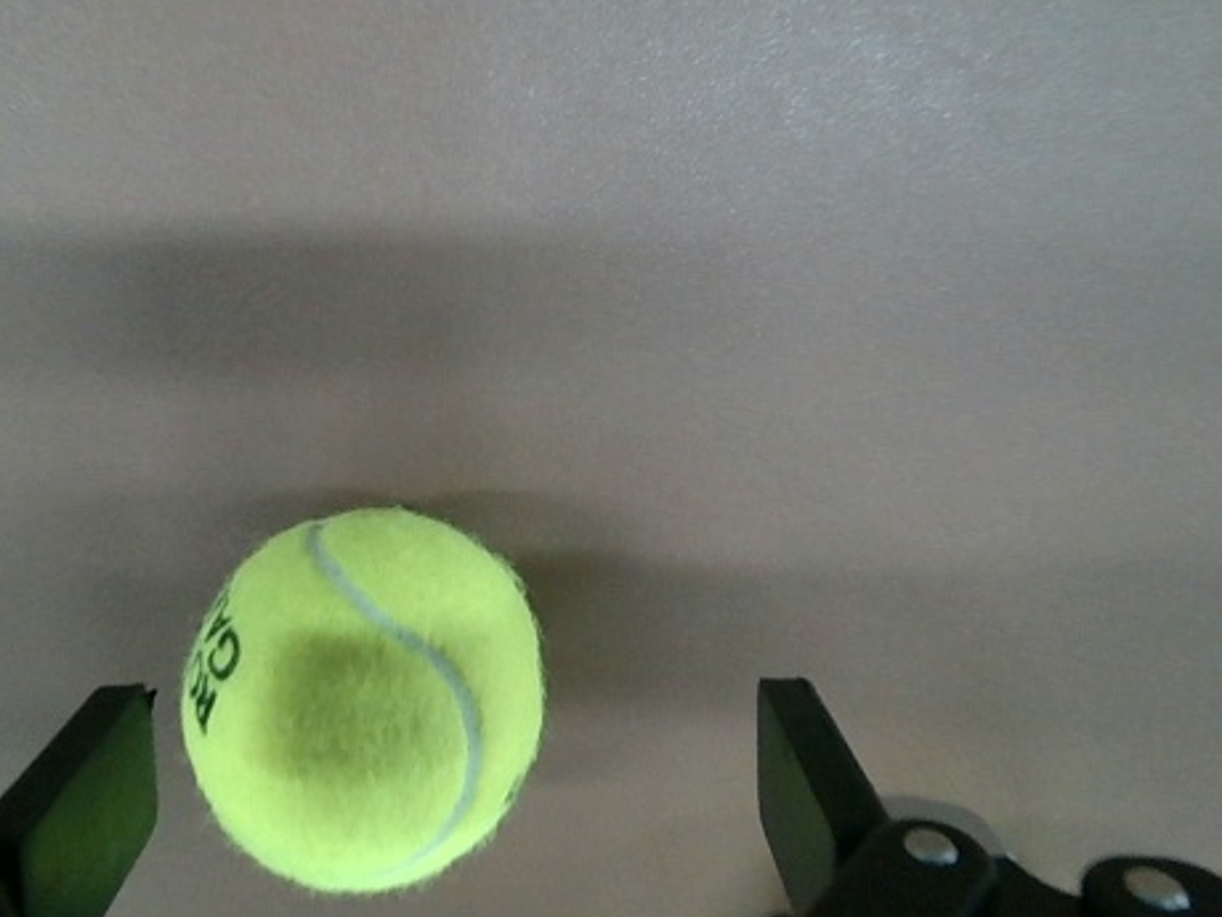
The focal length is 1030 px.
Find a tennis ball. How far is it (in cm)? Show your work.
Pixel: (362, 689)
Endpoints: (277, 873), (449, 528)
Apparent size = √((449 - 277)² + (873 - 528)²) = 385 px
Physical size ≈ 6.4 cm
Depth = focal length × physical size / apparent size = 1030 × 6.4 / 385 = 17.1 cm
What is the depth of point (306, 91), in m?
0.207
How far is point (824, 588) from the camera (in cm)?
22.1
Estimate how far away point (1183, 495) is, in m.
0.216
